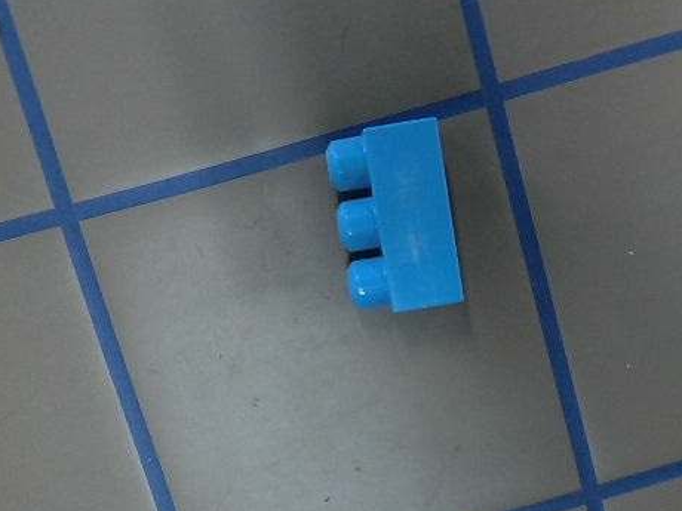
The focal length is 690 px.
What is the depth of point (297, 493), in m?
0.398
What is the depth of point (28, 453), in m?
0.388
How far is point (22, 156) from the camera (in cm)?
36.7
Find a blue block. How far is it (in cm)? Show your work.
Position in the image: (405, 222)
Opposite edges: (379, 126), (409, 310)
Apparent size = √((409 - 379)² + (310 - 126)²) = 186 px
Real size ≈ 9.5 cm
Depth = focal length × real size / apparent size = 690 × 9.5 / 186 = 35.2 cm
